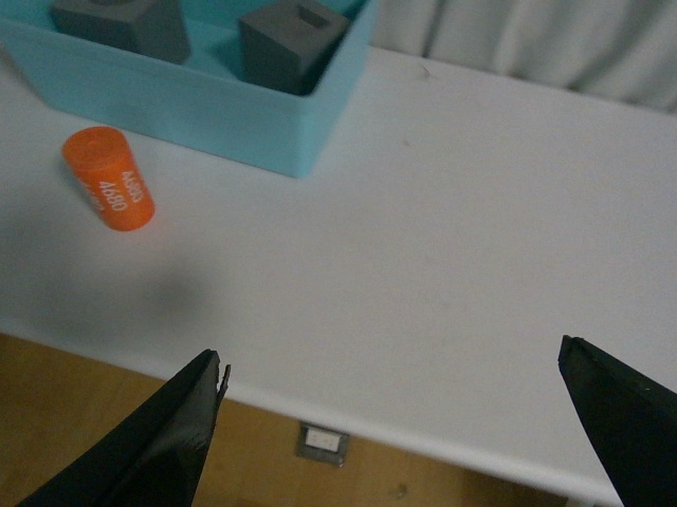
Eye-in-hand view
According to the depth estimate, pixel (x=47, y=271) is 352mm from the camera.
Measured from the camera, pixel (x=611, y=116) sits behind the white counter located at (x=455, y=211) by 108mm.
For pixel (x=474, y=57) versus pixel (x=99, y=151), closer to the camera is pixel (x=99, y=151).
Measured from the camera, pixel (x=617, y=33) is 495mm away.
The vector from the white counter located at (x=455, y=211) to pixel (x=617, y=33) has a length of 312mm.
